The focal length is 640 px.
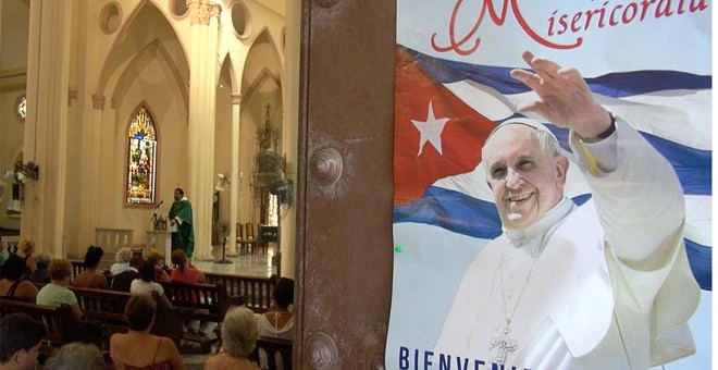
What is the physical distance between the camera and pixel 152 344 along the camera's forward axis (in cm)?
343

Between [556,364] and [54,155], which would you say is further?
[54,155]

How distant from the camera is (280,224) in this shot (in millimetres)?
7914

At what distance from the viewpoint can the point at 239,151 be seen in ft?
76.0

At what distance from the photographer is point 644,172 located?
1029 millimetres

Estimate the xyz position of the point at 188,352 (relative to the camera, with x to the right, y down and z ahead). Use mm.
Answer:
(-1692, 1659, 6332)

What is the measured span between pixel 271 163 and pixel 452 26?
6612mm

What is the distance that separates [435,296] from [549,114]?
41cm

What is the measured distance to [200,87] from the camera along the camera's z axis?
615 inches

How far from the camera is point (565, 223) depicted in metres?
1.10

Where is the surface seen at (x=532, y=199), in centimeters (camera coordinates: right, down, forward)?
(31, 3, 113)

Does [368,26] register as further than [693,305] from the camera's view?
Yes

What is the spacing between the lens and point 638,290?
1.04 meters

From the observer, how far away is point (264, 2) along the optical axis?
17.7 meters

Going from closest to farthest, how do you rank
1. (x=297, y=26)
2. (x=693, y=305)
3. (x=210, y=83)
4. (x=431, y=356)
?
(x=693, y=305) → (x=431, y=356) → (x=297, y=26) → (x=210, y=83)

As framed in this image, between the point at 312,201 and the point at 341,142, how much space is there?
145 millimetres

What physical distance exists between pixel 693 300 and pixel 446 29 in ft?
2.16

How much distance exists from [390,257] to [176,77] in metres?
20.2

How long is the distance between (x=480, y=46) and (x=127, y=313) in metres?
2.94

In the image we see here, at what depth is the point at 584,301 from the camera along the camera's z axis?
108cm

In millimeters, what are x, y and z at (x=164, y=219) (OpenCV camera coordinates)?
(-5799, 1023, 19031)

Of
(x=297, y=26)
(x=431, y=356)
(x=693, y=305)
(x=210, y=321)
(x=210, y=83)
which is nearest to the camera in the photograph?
(x=693, y=305)

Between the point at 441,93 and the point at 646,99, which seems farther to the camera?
the point at 441,93
